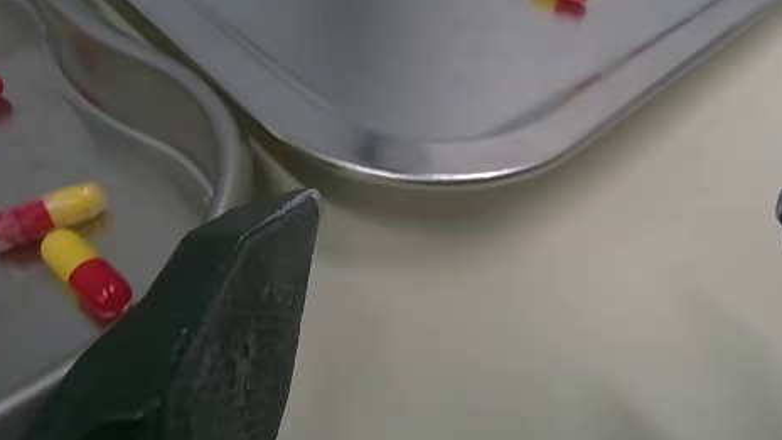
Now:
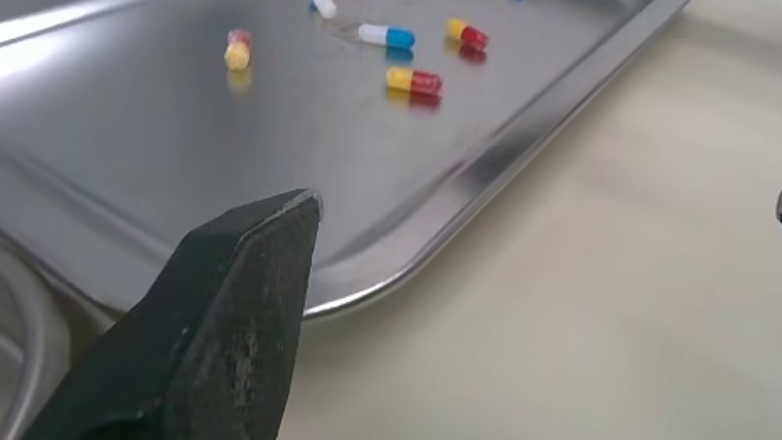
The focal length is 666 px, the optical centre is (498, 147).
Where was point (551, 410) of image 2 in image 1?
[672, 313]
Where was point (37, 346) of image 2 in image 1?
[224, 165]
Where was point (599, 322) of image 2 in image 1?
[726, 243]
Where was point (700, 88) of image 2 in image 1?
out of view
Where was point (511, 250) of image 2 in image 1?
[646, 161]
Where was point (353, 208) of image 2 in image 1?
[495, 98]
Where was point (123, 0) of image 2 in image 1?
out of view
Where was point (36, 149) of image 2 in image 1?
[214, 3]
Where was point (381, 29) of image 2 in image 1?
out of view
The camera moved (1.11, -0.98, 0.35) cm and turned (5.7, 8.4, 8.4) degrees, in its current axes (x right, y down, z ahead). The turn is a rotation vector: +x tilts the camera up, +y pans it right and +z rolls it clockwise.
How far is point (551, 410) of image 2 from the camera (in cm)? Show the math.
Match in image 1: (672, 313)
Lens distortion: small
With the camera's turn undone = (672, 313) rotated by (-5.7, -8.4, -8.4) degrees = (601, 359)
Disparity in y = 359 - 410 = -51 px
Pixels from centre = 359 - 147 = 212 px
Depth = (focal length * move down - pixels from centre * move ahead) / disparity = (666 * (-0.98) - 212 * 0.35) / (-51) = (-652.68 - 74.2) / (-51) = -726.88 / (-51) = 14.3 cm
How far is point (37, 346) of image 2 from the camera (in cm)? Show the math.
Match in image 1: (224, 165)
Lens distortion: too large to triangulate
Depth by eye ≈ 11.2 cm
